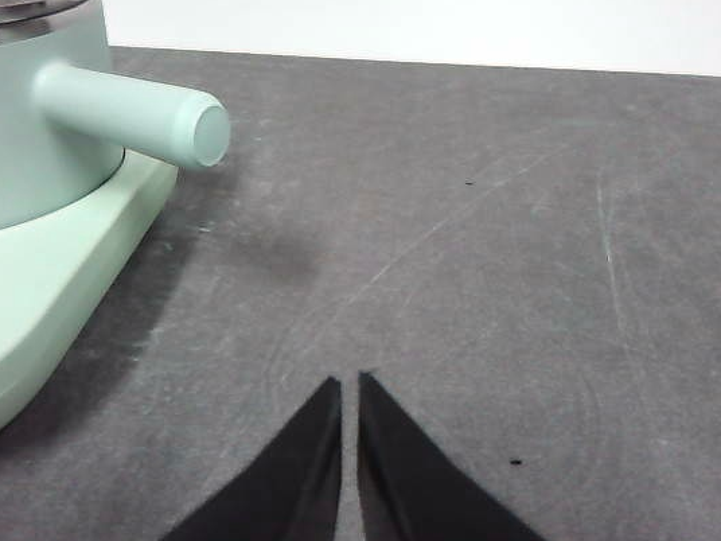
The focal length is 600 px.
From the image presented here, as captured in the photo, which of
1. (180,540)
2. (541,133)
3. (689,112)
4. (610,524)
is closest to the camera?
(180,540)

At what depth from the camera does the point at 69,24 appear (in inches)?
10.31

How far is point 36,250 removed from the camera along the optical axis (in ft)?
0.852

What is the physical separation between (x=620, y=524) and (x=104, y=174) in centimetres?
27.8

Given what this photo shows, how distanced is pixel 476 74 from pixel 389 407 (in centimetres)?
61.4

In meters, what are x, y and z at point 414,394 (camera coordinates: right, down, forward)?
(0.025, 0.056, 0.278)

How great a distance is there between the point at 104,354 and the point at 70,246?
5.6 cm

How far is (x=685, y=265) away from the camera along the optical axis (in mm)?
374

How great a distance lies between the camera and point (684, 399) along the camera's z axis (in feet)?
0.935

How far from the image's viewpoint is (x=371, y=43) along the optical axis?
678mm

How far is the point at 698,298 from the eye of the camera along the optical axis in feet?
1.143

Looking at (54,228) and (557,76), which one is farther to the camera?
(557,76)

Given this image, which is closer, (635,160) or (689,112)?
(635,160)

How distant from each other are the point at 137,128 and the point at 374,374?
150 millimetres

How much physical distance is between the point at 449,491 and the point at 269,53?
2.226 feet

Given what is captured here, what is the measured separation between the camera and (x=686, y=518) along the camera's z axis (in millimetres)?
235

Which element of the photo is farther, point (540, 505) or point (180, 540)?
point (540, 505)

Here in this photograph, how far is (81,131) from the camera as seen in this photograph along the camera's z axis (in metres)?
0.260

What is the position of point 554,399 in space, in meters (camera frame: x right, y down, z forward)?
(0.088, 0.058, 0.281)

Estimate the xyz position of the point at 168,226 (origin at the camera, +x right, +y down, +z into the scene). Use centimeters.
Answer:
(-12.1, -2.8, 38.0)

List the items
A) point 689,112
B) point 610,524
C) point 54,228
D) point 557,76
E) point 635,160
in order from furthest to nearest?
1. point 557,76
2. point 689,112
3. point 635,160
4. point 54,228
5. point 610,524

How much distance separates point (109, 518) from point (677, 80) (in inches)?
27.44

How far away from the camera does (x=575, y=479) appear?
0.246 metres
